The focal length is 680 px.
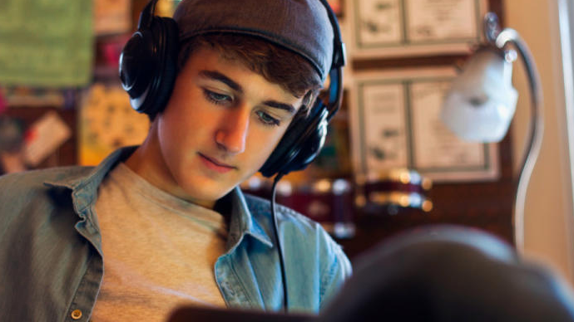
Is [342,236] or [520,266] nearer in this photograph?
[520,266]

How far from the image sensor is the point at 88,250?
0.84 m

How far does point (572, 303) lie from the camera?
26 centimetres

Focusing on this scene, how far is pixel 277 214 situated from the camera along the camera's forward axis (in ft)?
3.40

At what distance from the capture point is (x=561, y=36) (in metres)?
1.91

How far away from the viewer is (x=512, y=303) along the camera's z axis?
0.25 metres

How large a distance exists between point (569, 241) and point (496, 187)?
233 millimetres

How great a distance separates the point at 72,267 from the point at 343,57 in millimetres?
466

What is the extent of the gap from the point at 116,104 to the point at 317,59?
112 centimetres

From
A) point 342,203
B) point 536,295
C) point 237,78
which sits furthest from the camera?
point 342,203

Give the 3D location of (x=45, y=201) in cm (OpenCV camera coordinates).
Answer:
(-32, 5, 88)

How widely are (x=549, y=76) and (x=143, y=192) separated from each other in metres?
1.35

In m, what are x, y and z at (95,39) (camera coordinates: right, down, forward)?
(-0.54, -0.35, 1.90)

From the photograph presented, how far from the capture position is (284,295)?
3.12ft

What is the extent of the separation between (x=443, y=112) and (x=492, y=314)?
1.44m

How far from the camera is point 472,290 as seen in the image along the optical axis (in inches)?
10.0

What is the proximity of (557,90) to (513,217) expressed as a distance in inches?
18.7

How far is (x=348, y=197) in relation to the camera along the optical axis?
174cm

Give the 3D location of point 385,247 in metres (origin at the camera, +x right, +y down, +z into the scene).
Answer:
(0.04, 0.04, 0.28)

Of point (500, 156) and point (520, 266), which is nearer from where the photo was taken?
point (520, 266)

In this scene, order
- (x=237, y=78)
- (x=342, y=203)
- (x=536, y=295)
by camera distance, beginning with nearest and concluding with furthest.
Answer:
1. (x=536, y=295)
2. (x=237, y=78)
3. (x=342, y=203)

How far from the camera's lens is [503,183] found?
6.25ft

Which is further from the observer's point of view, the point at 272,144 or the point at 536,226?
the point at 536,226
